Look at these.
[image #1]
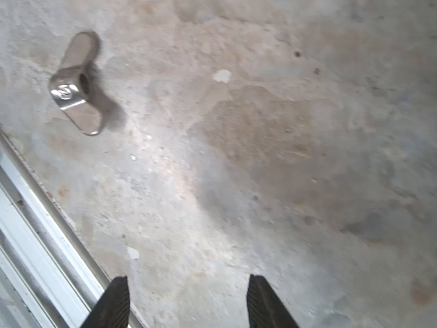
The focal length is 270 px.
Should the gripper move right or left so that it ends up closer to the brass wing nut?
Left.
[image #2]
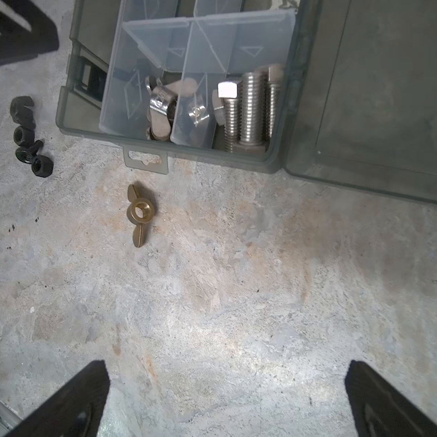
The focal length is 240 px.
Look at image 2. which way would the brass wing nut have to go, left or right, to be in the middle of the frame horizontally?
Right.
